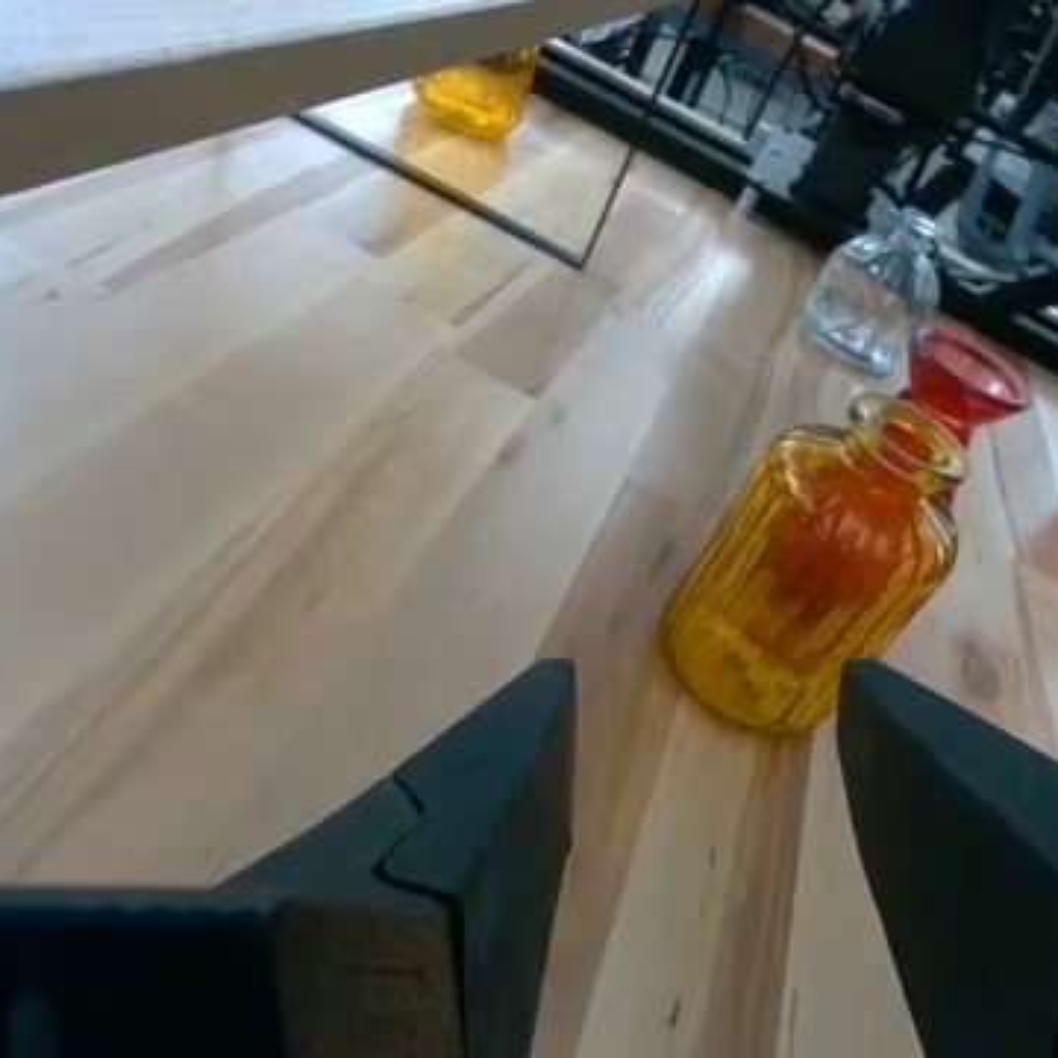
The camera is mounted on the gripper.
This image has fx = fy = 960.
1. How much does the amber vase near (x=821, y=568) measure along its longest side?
104 mm.
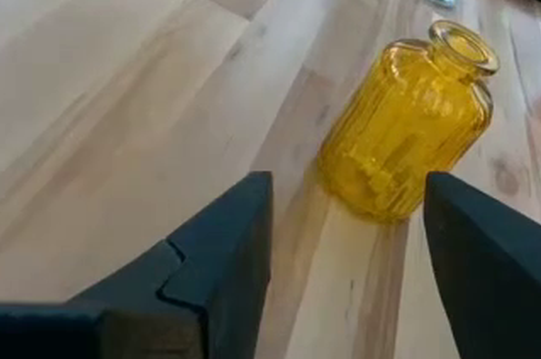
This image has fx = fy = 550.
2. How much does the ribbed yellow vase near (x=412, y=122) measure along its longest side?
105 mm.
